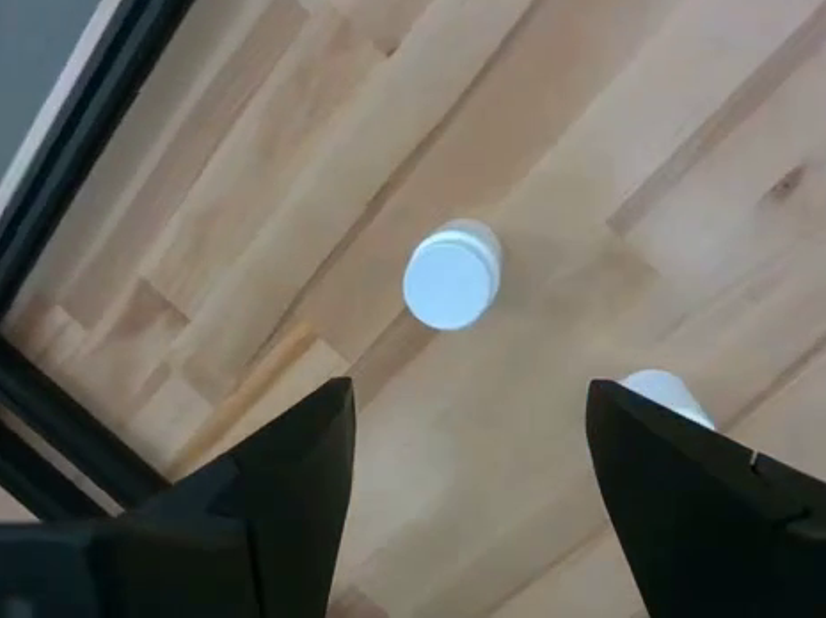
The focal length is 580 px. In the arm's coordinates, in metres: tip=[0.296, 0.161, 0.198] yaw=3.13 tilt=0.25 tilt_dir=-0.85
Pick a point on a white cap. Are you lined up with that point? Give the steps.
White cap: pixel (457, 256)
Going straight down, the gripper lands at: (506, 276)
Error right in the picture ≈ -0.017 m
Error up in the picture ≈ 0.018 m
Picture right, in the arm's axes = (cos(yaw), sin(yaw)) = (cos(3.13), sin(3.13)) = (-1.000, 0.012)
Picture up, in the arm's axes = (-sin(yaw), cos(yaw)) = (-0.012, -1.000)
Move = error right × picture right + error up × picture up = -0.017 × (-1.000, 0.012) + 0.018 × (-0.012, -1.000) = (0.017, -0.018) m
Goal = tip + move = (0.296, 0.161) + (0.017, -0.018) = (0.313, 0.143) m
Length of the move = √(0.017² + (-0.018)²) = 0.025 m
Lined up (within 0.02 m)? 0.025 ≥ 0.02, so no
